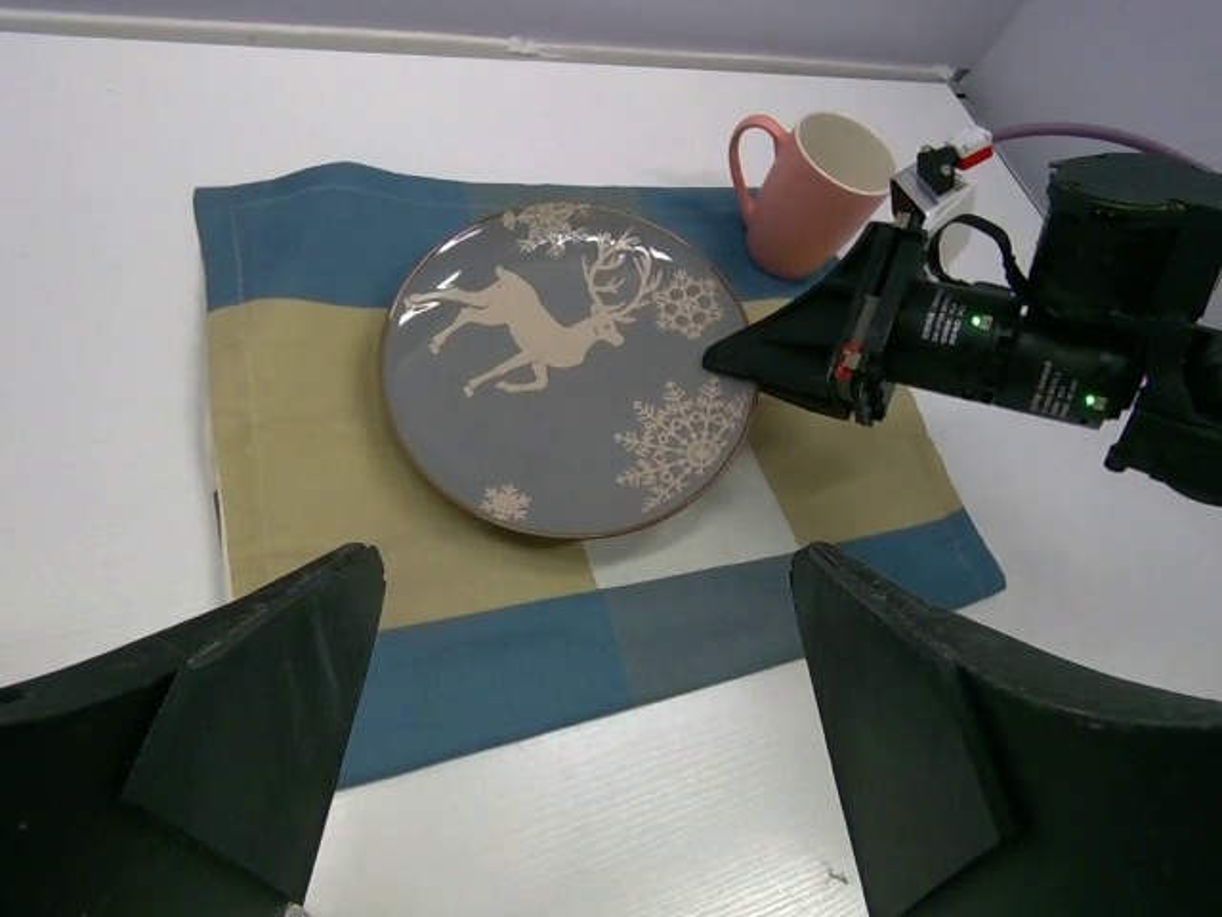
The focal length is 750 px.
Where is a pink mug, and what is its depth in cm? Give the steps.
Location: (829, 176)
Edge pixels: (810, 115), (815, 268)
Span in pixels = √((815 − 810)² + (268 − 115)²) = 153 px
Actual span ≈ 10.5 cm
Distance = focal length × actual span ÷ span in pixels = 750 × 10.5 ÷ 153 = 51.5 cm
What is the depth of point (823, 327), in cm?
40.1
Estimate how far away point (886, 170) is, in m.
0.520
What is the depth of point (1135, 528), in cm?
57.5
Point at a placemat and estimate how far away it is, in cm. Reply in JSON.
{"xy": [516, 639], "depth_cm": 38.2}
